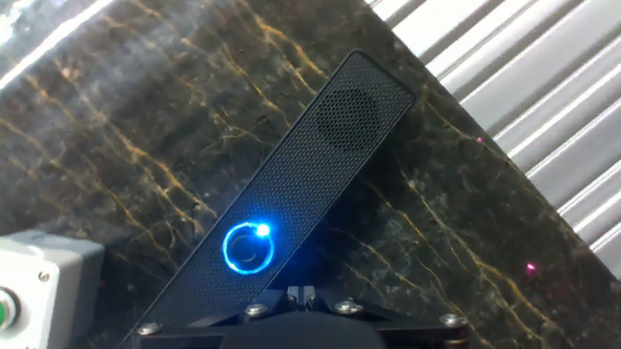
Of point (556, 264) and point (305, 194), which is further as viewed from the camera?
point (556, 264)

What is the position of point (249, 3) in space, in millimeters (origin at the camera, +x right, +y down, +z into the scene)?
(-48, -135, 374)

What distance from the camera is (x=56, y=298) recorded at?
0.317 meters

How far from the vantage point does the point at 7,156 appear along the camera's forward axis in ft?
1.259

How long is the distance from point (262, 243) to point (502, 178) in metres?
0.197

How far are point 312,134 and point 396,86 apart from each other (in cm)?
6.5

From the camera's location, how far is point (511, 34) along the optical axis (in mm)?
372

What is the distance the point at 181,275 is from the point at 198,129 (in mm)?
117

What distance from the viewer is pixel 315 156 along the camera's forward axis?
0.323 meters

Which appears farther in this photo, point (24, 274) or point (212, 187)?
point (212, 187)

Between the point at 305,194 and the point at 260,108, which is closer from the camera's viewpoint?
the point at 305,194

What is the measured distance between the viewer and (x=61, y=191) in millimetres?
384

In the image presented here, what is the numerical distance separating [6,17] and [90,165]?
0.449 feet

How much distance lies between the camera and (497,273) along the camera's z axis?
0.379 m

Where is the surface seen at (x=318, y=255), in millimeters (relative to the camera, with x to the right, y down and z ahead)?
(7, 65, 381)

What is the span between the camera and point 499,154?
37.6 centimetres

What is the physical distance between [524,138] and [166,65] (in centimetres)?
29.0

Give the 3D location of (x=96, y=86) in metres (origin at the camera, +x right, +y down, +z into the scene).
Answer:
(-0.171, -0.070, 0.379)

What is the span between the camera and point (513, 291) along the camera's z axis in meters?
0.379

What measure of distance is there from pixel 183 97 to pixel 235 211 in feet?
0.374

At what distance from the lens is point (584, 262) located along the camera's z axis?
14.87 inches
